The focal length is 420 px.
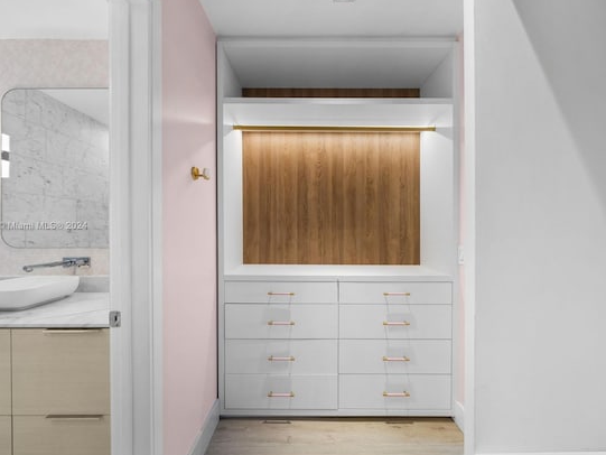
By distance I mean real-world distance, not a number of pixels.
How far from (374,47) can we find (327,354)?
1.98 m

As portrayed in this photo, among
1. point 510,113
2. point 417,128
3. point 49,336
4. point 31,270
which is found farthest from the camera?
point 417,128

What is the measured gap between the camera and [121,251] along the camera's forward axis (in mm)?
1514

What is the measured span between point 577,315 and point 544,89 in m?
0.38

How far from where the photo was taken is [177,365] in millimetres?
1855

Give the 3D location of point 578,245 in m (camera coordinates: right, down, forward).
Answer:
(0.46, 0.03, 0.69)

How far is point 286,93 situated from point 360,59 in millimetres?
765

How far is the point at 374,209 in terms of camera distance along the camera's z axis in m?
3.36

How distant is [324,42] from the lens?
2.61 m

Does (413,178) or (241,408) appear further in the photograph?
(413,178)

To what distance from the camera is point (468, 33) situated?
718 mm

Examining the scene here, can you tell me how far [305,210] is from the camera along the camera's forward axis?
338cm

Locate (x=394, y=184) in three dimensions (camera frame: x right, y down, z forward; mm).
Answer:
(742, -348, 3358)

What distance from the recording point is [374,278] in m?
2.66

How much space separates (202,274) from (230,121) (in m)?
1.13

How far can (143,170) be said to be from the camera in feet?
5.01

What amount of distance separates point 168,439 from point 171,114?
137 cm

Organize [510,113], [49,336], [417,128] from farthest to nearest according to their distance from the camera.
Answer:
[417,128]
[49,336]
[510,113]

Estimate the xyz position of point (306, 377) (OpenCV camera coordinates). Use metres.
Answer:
(0.02, 0.96, 2.68)

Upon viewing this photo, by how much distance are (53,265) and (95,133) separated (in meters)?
0.82

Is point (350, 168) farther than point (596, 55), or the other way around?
point (350, 168)

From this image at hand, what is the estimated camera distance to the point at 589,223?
70 cm

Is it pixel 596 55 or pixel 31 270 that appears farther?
pixel 31 270
